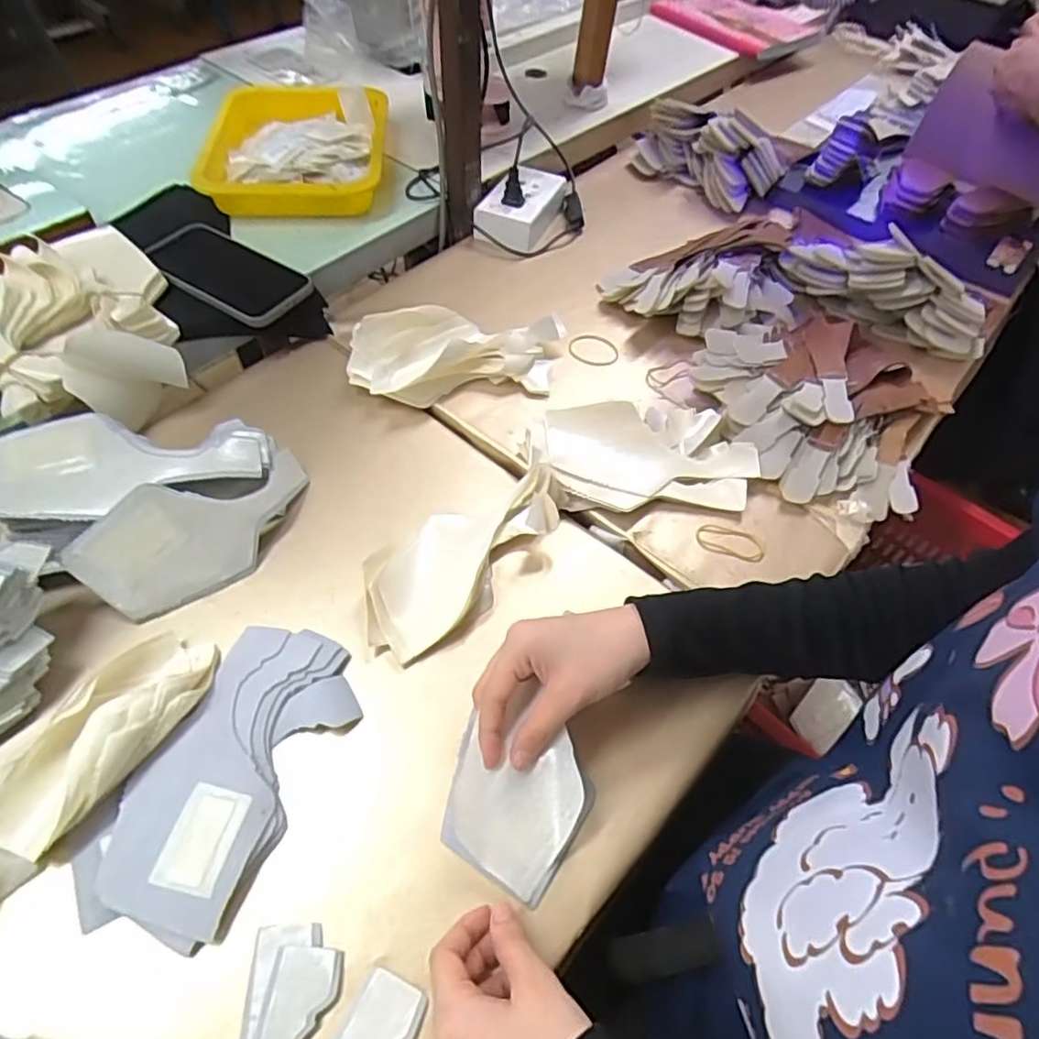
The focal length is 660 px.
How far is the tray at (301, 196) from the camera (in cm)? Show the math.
Opposite edges: (196, 157), (385, 156)
True size ≈ 21.8 cm
Size in the image = √((385 - 196)² + (157 - 156)²) = 189 px
Depth = focal length × true size / size in the image = 660 × 21.8 / 189 = 76.1 cm
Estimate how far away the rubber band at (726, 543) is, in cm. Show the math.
Opposite edges: (695, 533), (765, 553)
True size ≈ 5.9 cm
Size in the image = √((765 - 695)² + (553 - 533)²) = 73 px
Depth = focal length × true size / size in the image = 660 × 5.9 / 73 = 53.3 cm
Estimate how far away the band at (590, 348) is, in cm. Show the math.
Opposite edges: (567, 346), (619, 354)
True size ≈ 5.3 cm
Size in the image = √((619 - 567)² + (354 - 346)²) = 53 px
Depth = focal length × true size / size in the image = 660 × 5.3 / 53 = 66.0 cm
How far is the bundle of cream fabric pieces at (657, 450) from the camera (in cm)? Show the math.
Opposite edges: (529, 457), (758, 457)
True size ≈ 19.8 cm
Size in the image = 758 - 529 = 229 px
Depth = focal length × true size / size in the image = 660 × 19.8 / 229 = 57.1 cm
